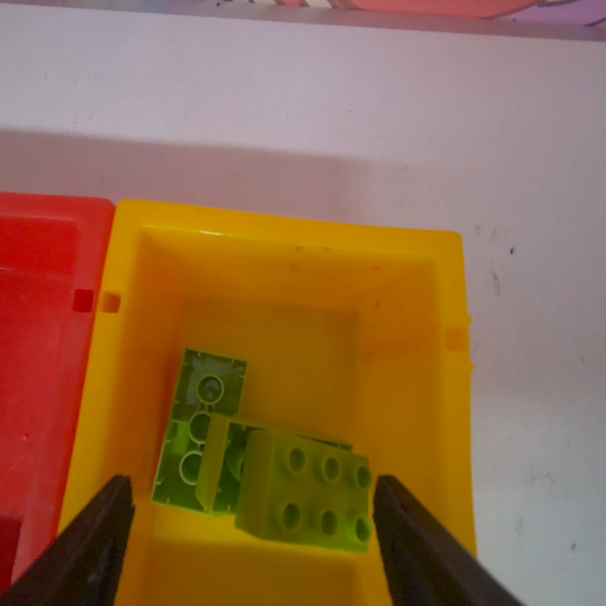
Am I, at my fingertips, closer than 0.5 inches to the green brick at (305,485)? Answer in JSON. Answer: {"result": false}
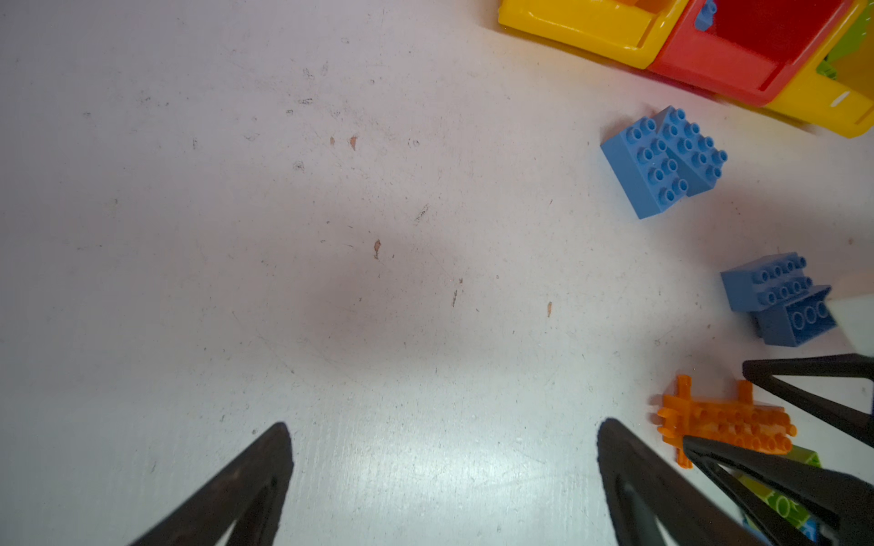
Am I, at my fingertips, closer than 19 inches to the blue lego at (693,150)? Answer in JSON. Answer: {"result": true}
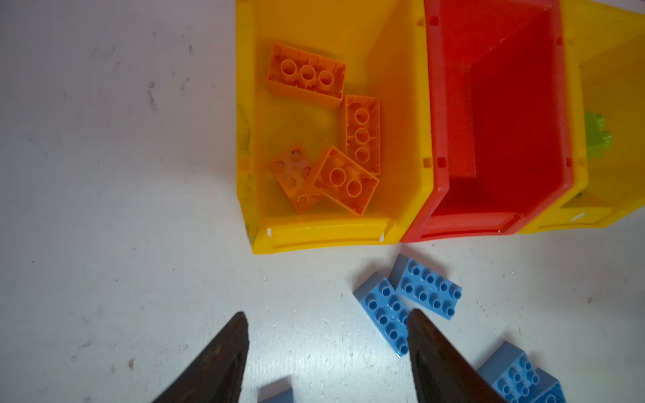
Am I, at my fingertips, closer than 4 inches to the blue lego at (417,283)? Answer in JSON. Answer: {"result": false}
